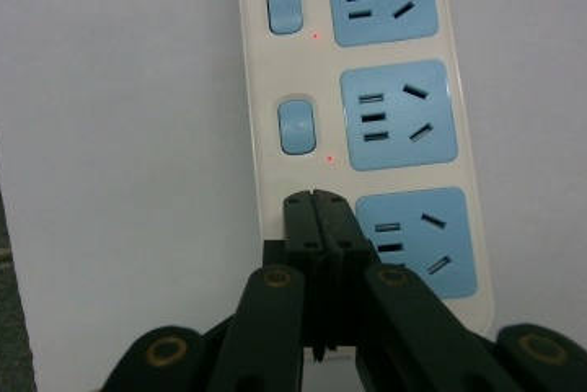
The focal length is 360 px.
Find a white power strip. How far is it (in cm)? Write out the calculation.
Position in the image: (359, 126)
Edge pixels: (257, 176), (470, 156)
Size in pixels = √((470 − 257)² + (176 − 156)²) = 214 px
True size ≈ 6.8 cm
Distance from the camera = focal length × true size / size in pixels = 360 × 6.8 / 214 = 11.4 cm
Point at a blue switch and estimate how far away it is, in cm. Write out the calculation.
Position in the image: (297, 123)
Edge pixels: (294, 100), (299, 153)
Size in pixels = √((299 − 294)² + (153 − 100)²) = 53 px
True size ≈ 1.8 cm
Distance from the camera = focal length × true size / size in pixels = 360 × 1.8 / 53 = 12.2 cm
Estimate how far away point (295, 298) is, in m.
0.065
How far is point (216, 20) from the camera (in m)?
0.154
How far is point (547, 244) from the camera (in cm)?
13.6
